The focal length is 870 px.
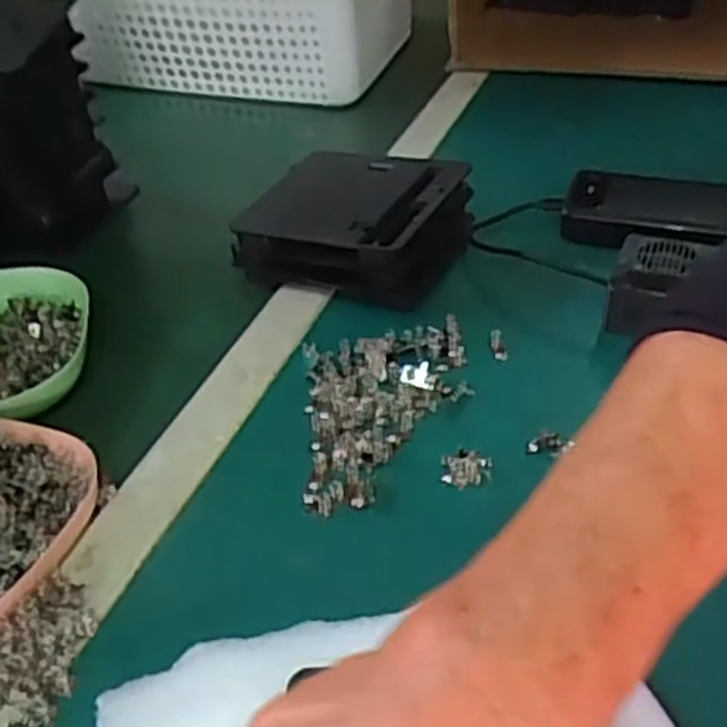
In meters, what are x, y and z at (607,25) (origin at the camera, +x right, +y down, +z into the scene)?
(0.283, -0.386, 1.018)

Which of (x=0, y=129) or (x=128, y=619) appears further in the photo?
(x=0, y=129)

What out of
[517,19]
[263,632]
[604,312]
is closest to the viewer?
[263,632]

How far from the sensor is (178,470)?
469mm

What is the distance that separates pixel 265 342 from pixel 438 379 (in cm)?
11.9

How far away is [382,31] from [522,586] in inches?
33.10

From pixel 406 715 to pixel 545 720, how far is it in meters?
0.034

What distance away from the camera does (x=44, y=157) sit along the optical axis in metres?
0.676

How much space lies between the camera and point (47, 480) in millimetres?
465

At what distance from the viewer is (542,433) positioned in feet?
1.541

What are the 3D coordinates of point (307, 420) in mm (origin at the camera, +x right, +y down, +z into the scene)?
(-31, 34, 501)

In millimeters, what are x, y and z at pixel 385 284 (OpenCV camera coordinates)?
(15, -50, 568)

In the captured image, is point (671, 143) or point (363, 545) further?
point (671, 143)

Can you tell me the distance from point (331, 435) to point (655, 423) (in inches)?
10.77

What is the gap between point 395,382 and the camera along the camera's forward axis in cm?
51.6

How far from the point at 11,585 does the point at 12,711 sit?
0.204 ft

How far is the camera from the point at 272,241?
0.580 m

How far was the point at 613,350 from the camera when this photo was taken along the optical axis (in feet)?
1.750

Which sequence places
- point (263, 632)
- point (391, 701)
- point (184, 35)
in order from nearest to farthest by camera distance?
point (391, 701) → point (263, 632) → point (184, 35)

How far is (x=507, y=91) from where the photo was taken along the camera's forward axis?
0.882 m

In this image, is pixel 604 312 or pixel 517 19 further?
pixel 517 19

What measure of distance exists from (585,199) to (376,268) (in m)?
0.186

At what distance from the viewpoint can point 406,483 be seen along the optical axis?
455 mm
